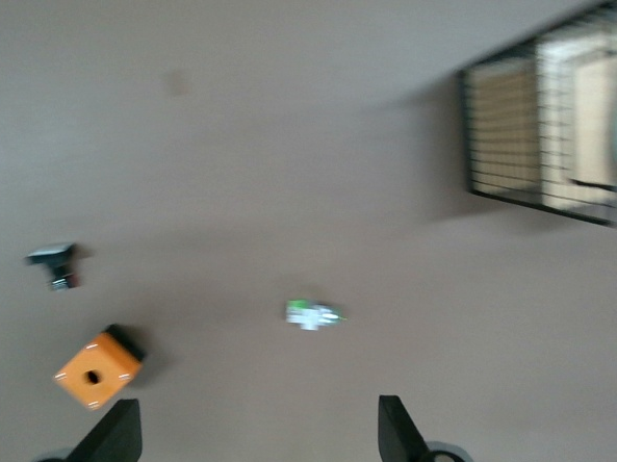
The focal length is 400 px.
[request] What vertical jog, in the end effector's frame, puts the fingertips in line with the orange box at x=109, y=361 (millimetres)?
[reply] down by 109 millimeters
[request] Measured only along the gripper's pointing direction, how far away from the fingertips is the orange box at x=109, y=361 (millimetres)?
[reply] 349 millimeters
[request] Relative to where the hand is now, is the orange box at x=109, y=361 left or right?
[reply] left
